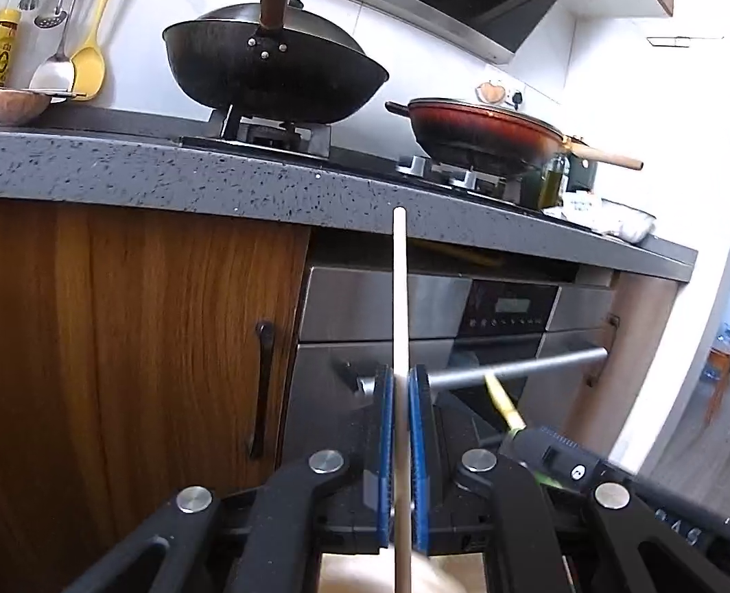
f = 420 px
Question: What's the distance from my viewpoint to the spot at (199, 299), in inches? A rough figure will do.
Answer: 13

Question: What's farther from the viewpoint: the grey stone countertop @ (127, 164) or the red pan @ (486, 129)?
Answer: red pan

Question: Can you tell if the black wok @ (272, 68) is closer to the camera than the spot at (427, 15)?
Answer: yes

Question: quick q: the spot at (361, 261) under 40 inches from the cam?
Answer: yes

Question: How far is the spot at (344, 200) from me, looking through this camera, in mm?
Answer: 330

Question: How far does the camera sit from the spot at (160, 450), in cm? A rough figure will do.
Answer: 36

